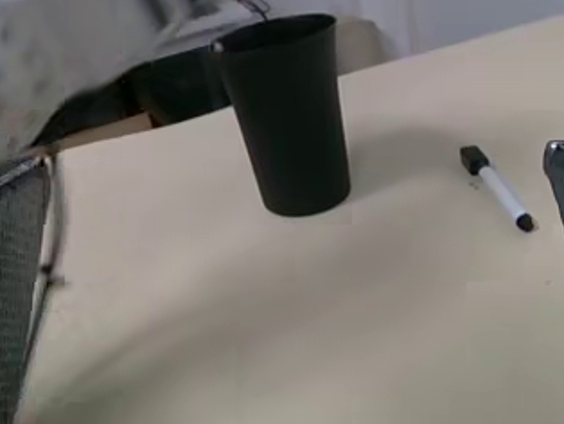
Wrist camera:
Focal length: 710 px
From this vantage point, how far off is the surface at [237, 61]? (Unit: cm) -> 40.6 cm
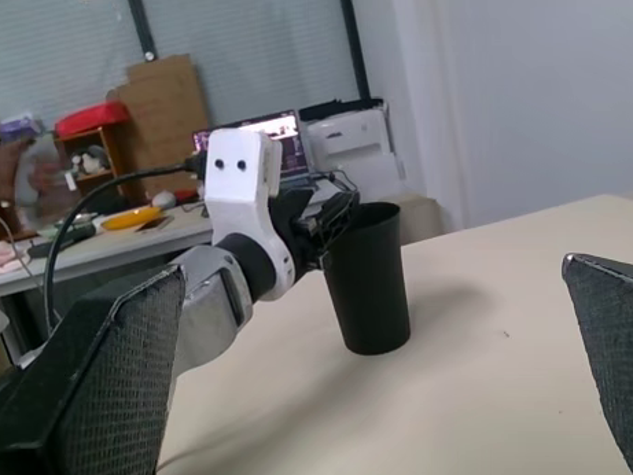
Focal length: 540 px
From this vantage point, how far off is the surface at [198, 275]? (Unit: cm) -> 32.7 cm
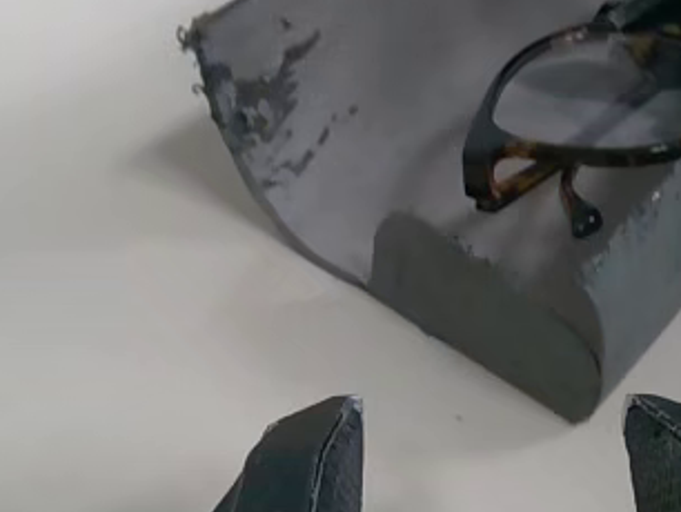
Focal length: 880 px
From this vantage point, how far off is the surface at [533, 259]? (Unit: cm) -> 17.8 cm
